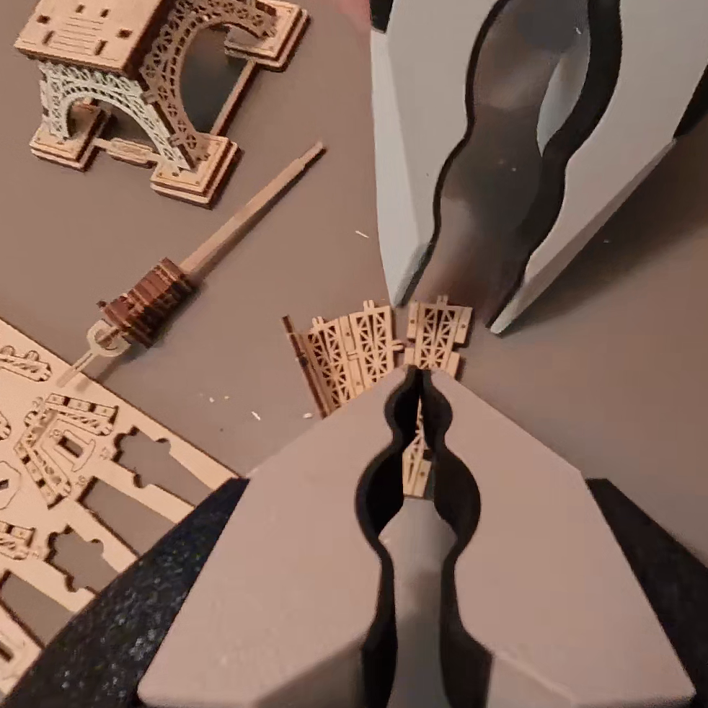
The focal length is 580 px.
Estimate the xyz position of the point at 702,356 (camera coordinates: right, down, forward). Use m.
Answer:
(0.097, 0.001, 0.151)

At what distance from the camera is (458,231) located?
0.19 m

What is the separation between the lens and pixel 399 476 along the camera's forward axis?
104 millimetres

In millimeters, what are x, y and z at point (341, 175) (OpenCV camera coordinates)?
(-2, -58, 210)

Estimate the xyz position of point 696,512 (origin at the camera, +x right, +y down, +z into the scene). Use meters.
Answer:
(0.090, 0.041, 0.137)

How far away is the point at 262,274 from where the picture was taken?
0.671 ft

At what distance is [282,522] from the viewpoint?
0.287 feet

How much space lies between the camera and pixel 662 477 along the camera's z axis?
143mm

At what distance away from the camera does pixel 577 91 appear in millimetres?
161

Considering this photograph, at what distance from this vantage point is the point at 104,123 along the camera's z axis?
0.25m

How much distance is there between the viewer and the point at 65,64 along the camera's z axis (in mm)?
216

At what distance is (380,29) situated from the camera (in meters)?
0.13
